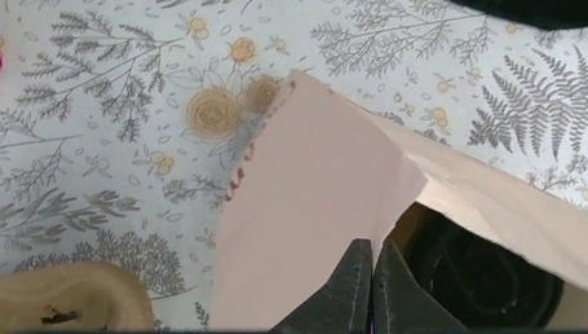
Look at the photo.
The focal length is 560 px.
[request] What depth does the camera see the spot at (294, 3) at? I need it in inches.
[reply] Approximately 17.9 in.
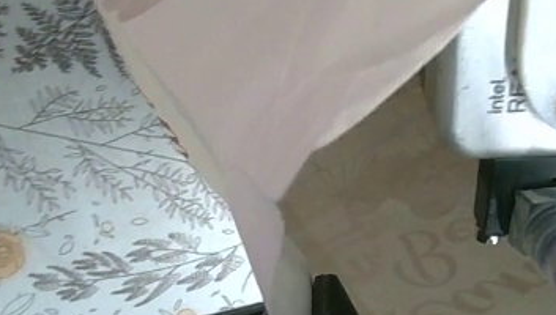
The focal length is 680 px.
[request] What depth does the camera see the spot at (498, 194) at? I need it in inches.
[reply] Approximately 4.3 in.
